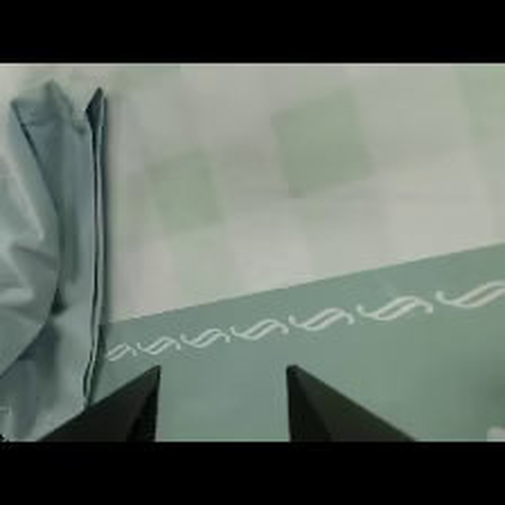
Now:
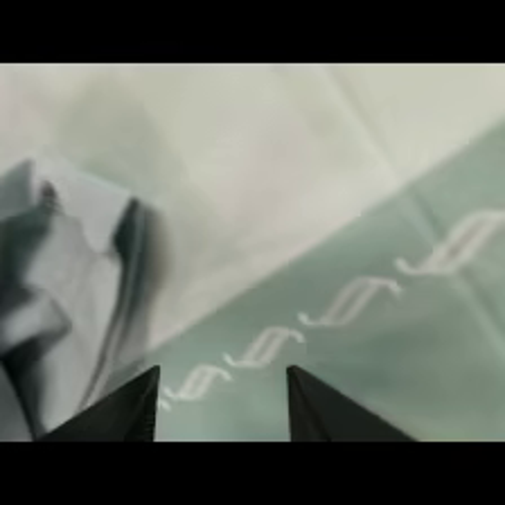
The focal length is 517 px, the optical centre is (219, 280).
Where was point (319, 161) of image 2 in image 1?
out of view
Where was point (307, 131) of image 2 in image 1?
out of view
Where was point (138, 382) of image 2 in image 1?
on the gripper
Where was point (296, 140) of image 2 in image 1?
out of view
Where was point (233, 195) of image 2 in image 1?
out of view
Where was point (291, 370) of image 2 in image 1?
on the gripper
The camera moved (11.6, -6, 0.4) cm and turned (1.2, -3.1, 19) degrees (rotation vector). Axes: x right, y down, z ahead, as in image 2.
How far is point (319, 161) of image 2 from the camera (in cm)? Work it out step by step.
In image 1: out of view, so can't triangulate
Depth: about 15.4 cm
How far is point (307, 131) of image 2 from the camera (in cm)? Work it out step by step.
In image 1: out of view, so can't triangulate
Depth: about 15.2 cm
